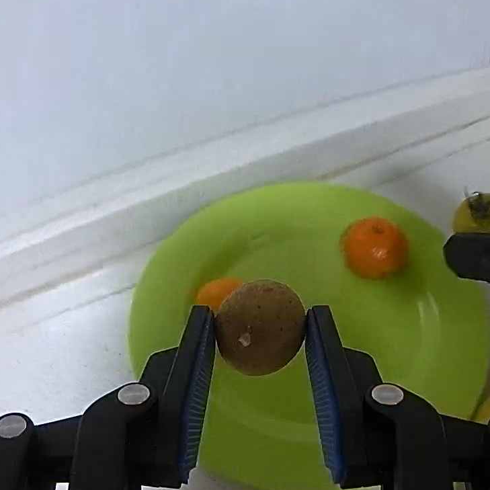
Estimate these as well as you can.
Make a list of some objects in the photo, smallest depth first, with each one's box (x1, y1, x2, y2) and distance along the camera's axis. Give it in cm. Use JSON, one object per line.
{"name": "orange fruit", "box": [195, 277, 243, 314], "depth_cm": 23.0}
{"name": "orange fruit", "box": [341, 217, 409, 279], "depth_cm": 24.9}

